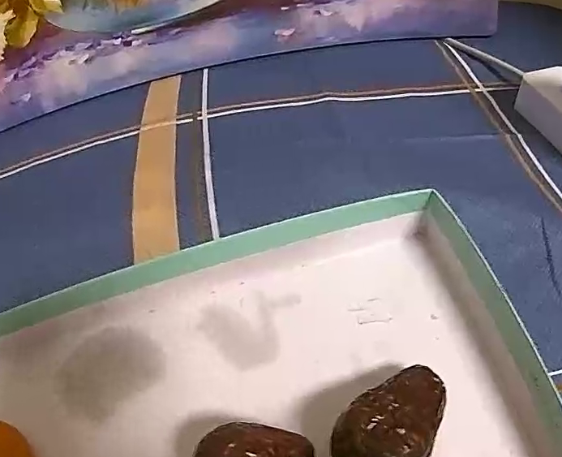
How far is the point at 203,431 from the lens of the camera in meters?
0.193

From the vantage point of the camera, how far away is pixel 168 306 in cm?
23.6

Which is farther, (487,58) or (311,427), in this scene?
(487,58)

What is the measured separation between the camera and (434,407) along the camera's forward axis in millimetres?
169

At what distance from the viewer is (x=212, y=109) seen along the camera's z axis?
339mm

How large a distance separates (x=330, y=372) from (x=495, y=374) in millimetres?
72

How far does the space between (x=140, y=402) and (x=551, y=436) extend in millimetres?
175

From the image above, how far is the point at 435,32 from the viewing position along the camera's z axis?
0.384 m

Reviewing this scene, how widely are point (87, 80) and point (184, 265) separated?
0.762 ft

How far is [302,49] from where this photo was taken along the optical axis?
38.5cm

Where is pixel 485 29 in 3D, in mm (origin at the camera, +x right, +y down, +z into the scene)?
(169, -181, 383)

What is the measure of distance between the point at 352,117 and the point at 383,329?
0.156 metres

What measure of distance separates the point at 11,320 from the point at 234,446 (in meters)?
0.134

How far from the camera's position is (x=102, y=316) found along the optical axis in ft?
0.760

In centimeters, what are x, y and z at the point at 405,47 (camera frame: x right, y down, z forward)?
(9.7, -15.1, 38.0)

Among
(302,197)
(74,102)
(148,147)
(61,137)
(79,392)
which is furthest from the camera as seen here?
(74,102)

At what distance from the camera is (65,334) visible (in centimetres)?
23.0

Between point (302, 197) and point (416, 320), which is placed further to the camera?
point (302, 197)

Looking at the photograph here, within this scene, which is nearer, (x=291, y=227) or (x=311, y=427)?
(x=311, y=427)

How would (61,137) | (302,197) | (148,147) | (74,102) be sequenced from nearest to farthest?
1. (302,197)
2. (148,147)
3. (61,137)
4. (74,102)

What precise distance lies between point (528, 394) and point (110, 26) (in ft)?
1.209

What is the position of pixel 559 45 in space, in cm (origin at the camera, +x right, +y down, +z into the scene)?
(24.8, -18.4, 38.8)

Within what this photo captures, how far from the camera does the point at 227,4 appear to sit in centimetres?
35.6
